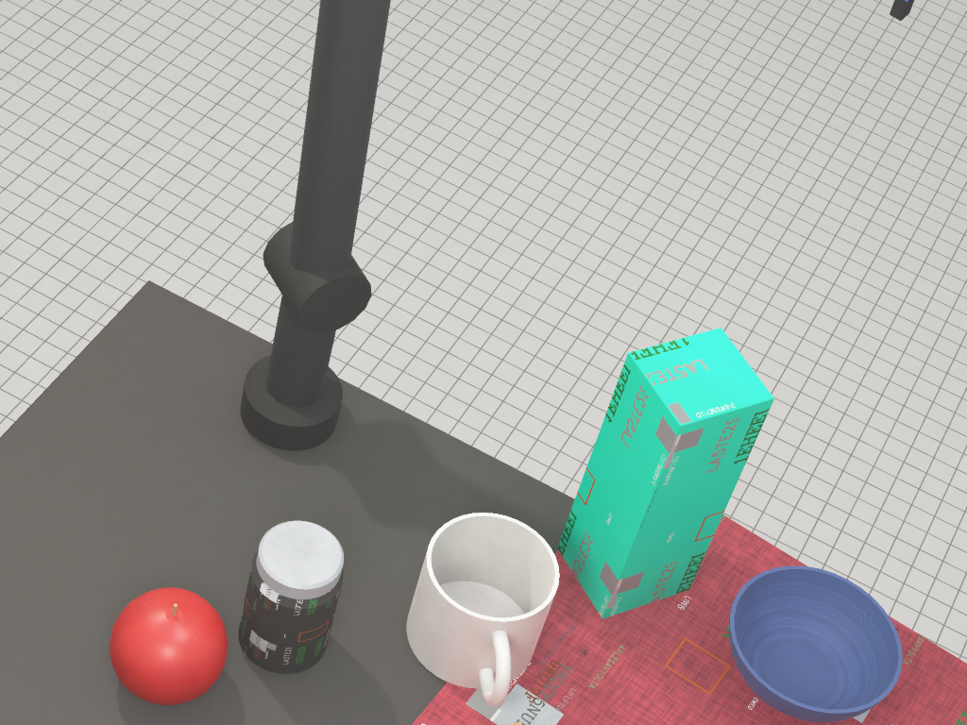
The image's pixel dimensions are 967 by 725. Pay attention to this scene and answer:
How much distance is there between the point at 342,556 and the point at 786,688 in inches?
13.38

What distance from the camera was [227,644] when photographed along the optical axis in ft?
4.614

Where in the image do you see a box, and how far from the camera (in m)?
[663,470], 1.414 m

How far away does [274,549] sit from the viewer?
139.4cm

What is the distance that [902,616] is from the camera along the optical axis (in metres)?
2.524

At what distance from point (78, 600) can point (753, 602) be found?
18.43 inches

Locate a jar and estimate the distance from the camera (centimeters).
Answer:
(291, 597), 138.6 centimeters

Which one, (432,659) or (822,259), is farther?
(822,259)

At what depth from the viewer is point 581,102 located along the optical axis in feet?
9.990

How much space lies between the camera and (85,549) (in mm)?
1487

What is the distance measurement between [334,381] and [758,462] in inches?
45.27

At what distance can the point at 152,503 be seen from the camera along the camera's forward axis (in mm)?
1525

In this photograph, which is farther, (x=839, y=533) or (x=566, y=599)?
(x=839, y=533)

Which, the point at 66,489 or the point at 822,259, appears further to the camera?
the point at 822,259

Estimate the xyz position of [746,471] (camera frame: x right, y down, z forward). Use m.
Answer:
(0.318, 0.132, 2.631)

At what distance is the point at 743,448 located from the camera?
1.446 meters

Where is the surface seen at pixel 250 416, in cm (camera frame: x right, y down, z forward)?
(-16.8, 3.9, 157.2)

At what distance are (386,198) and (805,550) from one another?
2.359ft

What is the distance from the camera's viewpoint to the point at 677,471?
4.673 feet
